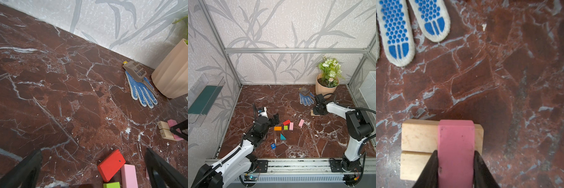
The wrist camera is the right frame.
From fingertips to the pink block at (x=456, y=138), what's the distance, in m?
0.023

